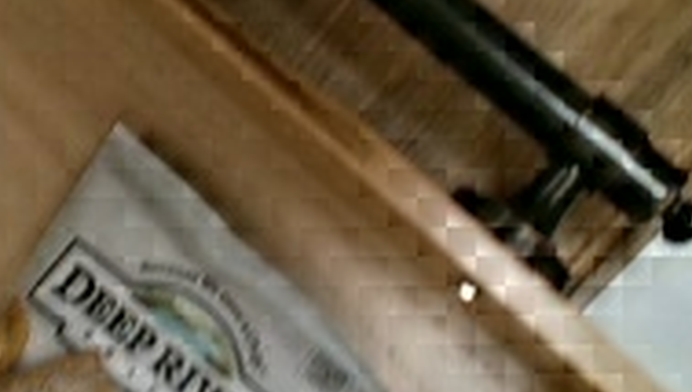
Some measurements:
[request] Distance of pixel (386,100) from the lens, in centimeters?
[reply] 42 cm
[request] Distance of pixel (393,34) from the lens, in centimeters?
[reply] 43 cm
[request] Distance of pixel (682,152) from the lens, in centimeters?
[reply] 43 cm
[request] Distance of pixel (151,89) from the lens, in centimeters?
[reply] 41 cm
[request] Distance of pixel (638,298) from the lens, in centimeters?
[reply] 44 cm
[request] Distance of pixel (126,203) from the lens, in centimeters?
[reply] 39 cm
